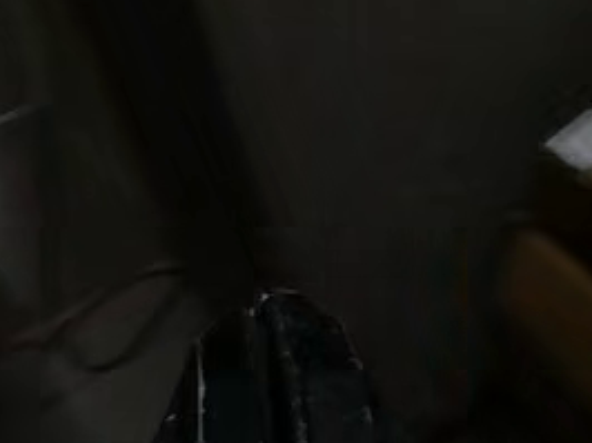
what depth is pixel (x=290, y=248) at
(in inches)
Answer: 24.9
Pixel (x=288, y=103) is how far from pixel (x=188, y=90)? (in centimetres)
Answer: 6.5
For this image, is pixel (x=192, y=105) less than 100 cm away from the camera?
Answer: yes
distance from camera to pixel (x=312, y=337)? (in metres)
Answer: 0.095
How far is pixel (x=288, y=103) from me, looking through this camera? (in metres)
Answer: 0.548
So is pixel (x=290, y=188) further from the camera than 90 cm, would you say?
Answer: no
